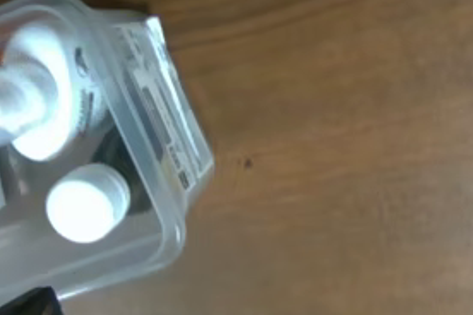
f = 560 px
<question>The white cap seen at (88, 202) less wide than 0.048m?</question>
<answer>Yes.</answer>
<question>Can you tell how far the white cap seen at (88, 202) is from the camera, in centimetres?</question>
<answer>23.2cm from the camera.</answer>
